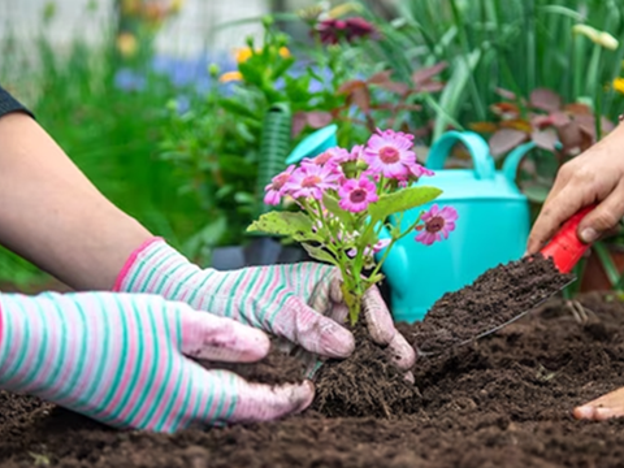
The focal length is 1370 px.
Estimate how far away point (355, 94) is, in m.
1.277
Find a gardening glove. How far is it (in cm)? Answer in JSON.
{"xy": [128, 359], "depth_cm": 80.4}
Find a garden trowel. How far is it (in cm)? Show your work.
Position in the image: (562, 260)
Edges: (429, 354), (594, 206)
Span in pixels = √((594 - 429)² + (354 - 206)²) = 222 px
Physical span ≈ 16.1 cm
Distance = focal length · physical span / span in pixels = 1370 · 16.1 / 222 = 99.4 cm
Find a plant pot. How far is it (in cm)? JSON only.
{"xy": [620, 263], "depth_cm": 138.3}
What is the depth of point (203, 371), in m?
0.827
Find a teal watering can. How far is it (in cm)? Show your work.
Position in the image: (472, 233)
Edges: (391, 311), (529, 144)
Span in pixels = √((529 - 391)² + (311 - 144)²) = 217 px
Physical span ≈ 18.3 cm
Distance = focal length · physical span / span in pixels = 1370 · 18.3 / 217 = 115.5 cm
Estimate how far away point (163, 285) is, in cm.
92.9
